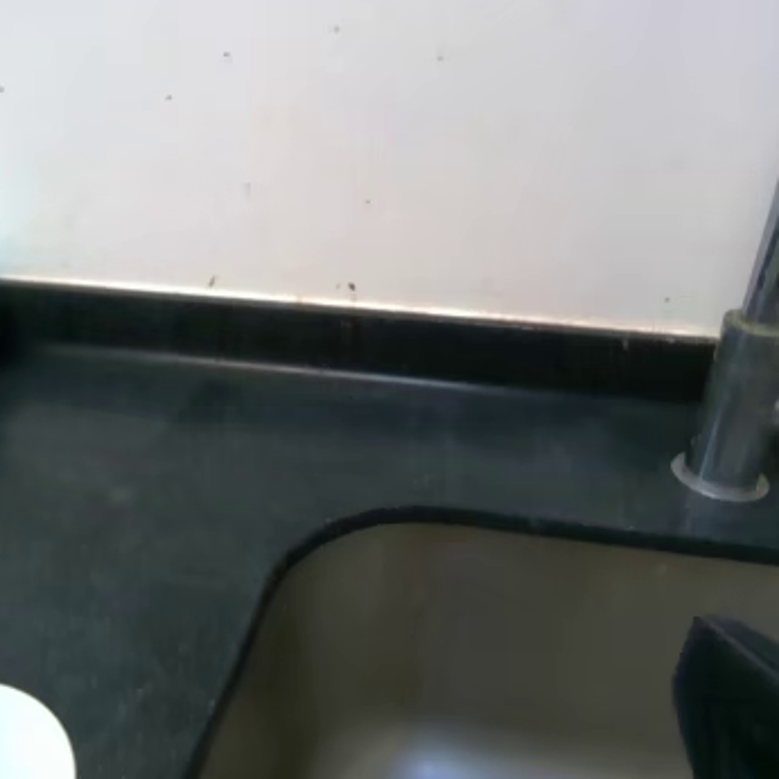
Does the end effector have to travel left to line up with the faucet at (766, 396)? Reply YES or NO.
NO
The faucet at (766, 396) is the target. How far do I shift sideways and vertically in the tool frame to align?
right: 21.6 cm / down: 10.3 cm
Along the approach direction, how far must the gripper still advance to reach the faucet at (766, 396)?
~25.0 cm
